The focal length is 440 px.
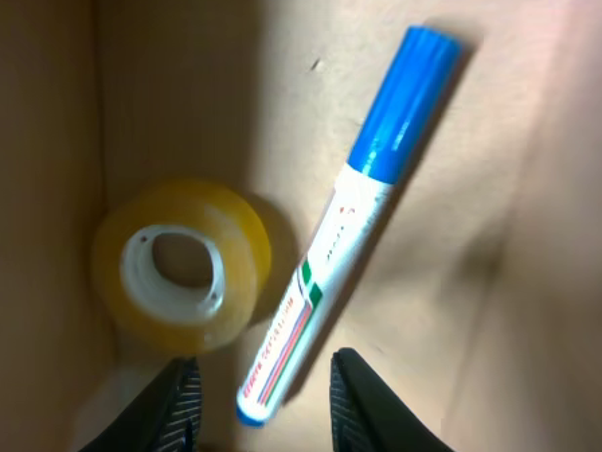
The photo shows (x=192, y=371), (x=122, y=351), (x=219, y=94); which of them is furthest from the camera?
(x=122, y=351)

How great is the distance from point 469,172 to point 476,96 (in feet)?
0.071

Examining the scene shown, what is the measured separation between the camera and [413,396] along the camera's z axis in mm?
163

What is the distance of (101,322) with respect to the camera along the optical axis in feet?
0.513

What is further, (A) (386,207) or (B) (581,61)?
(A) (386,207)

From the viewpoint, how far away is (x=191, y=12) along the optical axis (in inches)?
4.82

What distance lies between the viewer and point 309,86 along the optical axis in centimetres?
12.8

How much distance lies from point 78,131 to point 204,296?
68 millimetres

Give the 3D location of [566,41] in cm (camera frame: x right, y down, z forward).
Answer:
(6.7, -4.7, 11.7)

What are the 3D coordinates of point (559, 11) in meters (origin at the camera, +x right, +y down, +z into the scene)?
(0.065, -0.054, 0.116)

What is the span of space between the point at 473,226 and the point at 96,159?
4.79 inches

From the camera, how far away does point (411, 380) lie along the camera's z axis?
161mm

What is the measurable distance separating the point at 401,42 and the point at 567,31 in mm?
41

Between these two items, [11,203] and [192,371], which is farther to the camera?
[11,203]

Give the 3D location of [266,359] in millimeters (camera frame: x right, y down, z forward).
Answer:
(-12, 46, 150)

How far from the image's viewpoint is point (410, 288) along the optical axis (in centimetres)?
14.8

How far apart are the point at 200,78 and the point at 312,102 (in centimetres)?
3.4

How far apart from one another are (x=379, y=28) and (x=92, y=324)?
0.442 feet

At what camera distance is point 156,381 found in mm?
76

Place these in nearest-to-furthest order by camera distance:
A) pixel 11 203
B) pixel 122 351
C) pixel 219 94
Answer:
pixel 11 203
pixel 219 94
pixel 122 351

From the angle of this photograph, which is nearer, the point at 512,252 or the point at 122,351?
the point at 512,252

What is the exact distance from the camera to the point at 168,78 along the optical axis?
0.130 m

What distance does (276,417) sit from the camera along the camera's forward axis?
17.3 cm
